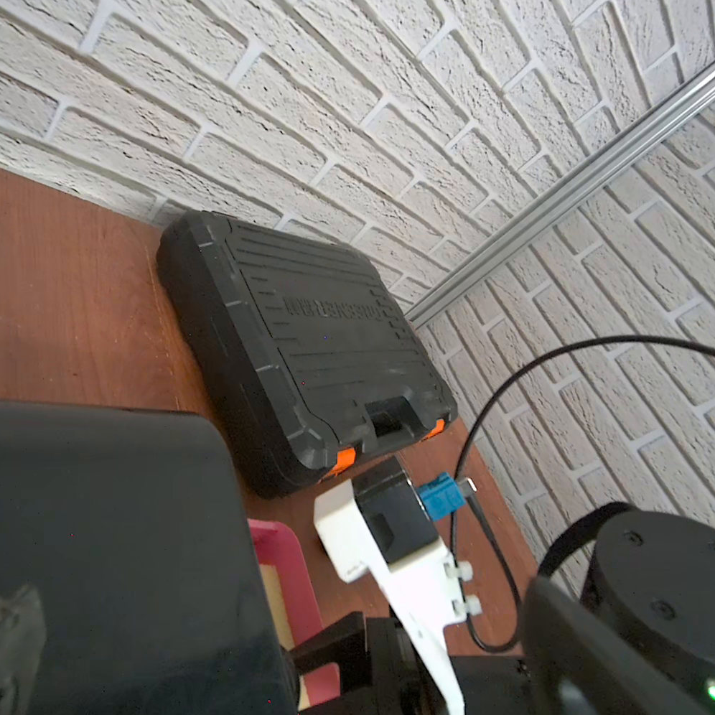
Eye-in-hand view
Question: Find: distance between gripper tips and the black tool case @ (327, 385).
Answer: The gap is 367 mm.

